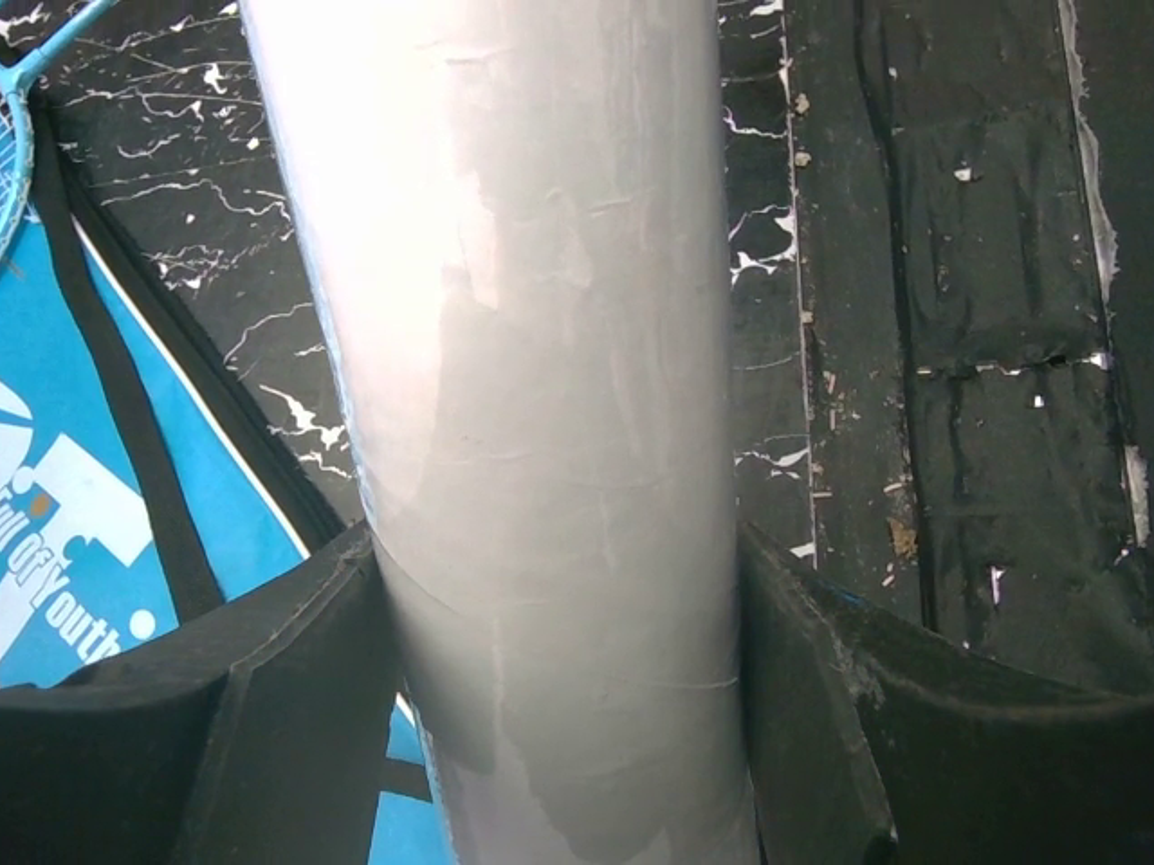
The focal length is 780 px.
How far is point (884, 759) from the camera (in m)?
0.072
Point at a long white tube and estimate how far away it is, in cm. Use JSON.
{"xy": [494, 127], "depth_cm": 8.2}
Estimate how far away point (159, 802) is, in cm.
6.0
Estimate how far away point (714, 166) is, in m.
0.097
